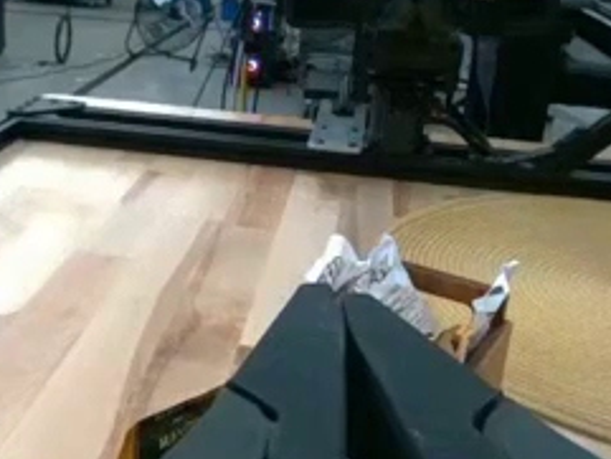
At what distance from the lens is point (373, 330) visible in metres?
0.092

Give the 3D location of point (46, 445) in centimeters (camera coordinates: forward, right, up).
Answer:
(37.5, -11.8, -9.8)

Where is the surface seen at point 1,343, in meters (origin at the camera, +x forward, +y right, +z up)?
(0.441, -0.165, -0.061)

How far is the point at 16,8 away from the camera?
363.9 cm

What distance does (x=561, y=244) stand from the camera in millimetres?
600

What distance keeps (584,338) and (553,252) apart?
10.9cm

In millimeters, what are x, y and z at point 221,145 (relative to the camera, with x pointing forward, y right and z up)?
(747, -77, 77)

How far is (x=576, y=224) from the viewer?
63.2 cm

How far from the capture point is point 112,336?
45.6 centimetres

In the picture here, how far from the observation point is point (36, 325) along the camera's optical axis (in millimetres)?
458

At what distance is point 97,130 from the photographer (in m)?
0.747

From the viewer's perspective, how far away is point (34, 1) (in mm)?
3952

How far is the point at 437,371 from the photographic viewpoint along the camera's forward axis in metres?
0.081
